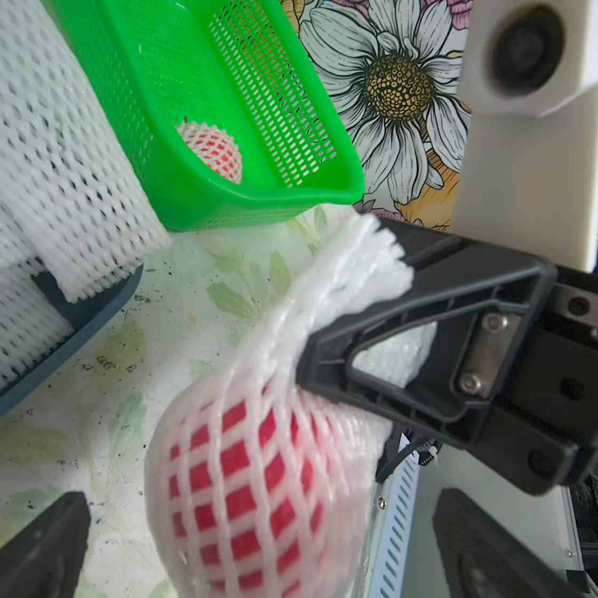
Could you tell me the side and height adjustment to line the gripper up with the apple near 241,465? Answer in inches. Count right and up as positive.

[-0.2, 0.7]

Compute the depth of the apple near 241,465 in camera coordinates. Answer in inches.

3.4

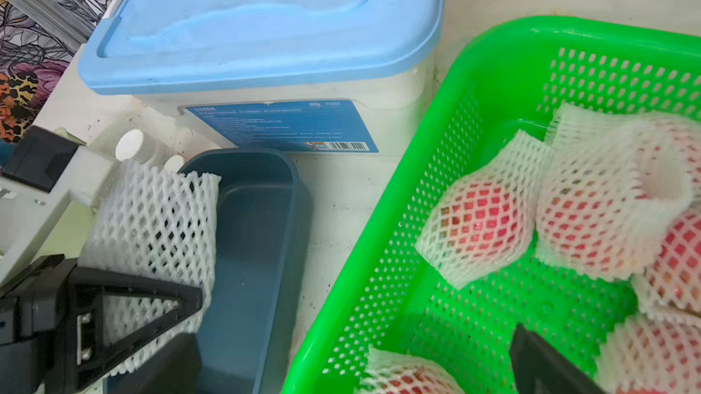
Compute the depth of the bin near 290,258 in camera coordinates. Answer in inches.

11.6

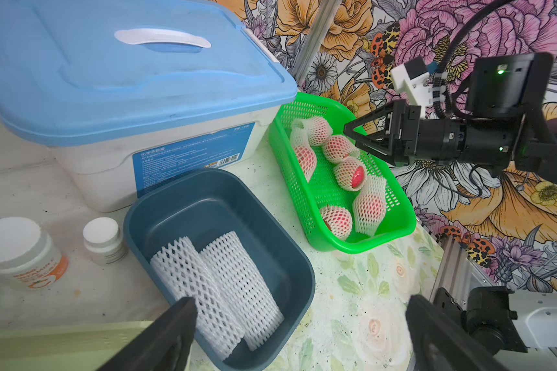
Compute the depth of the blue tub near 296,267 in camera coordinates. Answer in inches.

13.5

